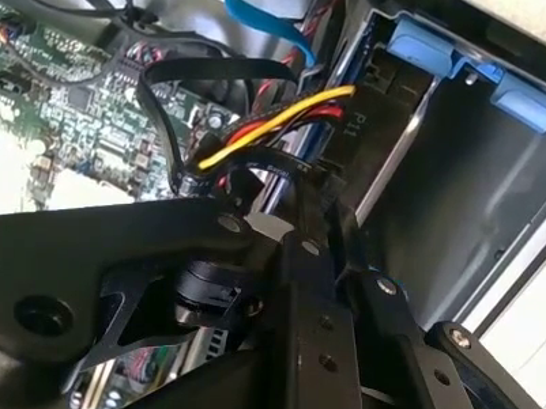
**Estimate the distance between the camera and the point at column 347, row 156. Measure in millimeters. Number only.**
161

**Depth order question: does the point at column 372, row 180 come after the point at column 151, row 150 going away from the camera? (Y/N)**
N

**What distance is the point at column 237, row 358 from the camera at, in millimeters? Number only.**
87

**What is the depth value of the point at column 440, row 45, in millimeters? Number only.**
139

